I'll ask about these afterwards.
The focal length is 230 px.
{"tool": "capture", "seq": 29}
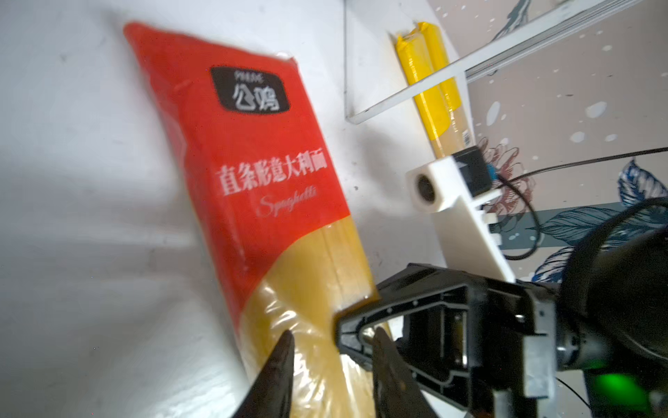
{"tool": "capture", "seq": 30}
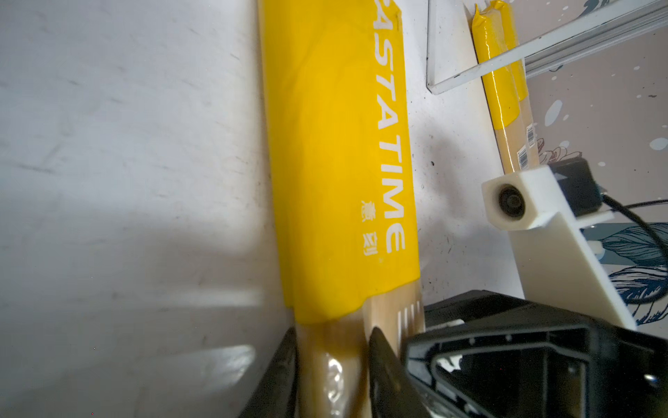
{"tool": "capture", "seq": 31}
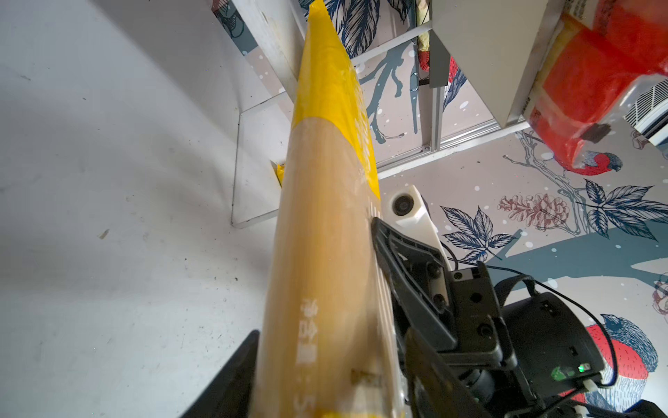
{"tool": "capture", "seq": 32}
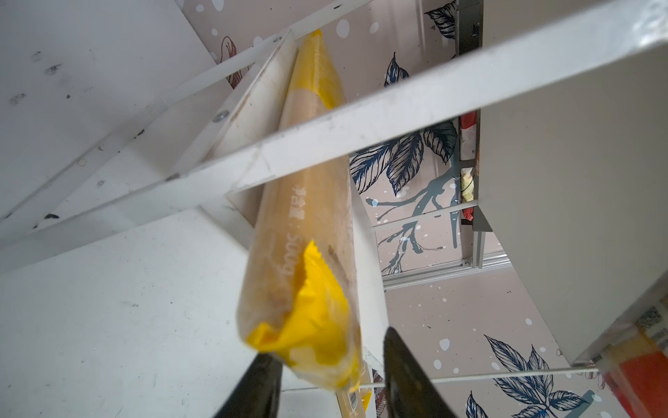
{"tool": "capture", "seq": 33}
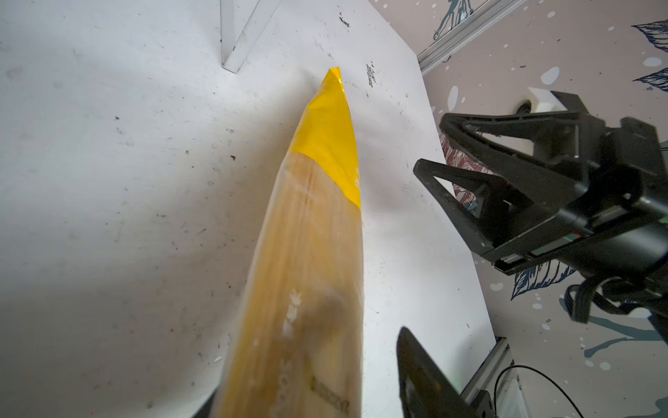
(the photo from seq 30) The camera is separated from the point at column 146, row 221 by 7 cm.
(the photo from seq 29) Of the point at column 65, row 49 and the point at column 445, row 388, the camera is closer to the point at column 65, row 49.
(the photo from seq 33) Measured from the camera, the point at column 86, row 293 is 11 cm away.
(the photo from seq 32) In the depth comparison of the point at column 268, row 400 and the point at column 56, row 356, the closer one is the point at column 268, row 400.
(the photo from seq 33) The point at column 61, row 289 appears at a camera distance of 11 cm.
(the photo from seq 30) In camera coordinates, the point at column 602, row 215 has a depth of 13 cm.
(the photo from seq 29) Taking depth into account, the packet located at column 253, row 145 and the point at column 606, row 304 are 22 cm apart.
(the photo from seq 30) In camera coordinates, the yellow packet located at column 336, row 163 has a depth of 9 cm.
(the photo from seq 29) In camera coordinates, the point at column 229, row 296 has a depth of 11 cm.
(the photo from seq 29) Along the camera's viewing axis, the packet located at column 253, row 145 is 12 cm out.
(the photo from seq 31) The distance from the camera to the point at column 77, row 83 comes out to 18 cm.
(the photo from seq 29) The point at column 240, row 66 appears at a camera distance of 13 cm.
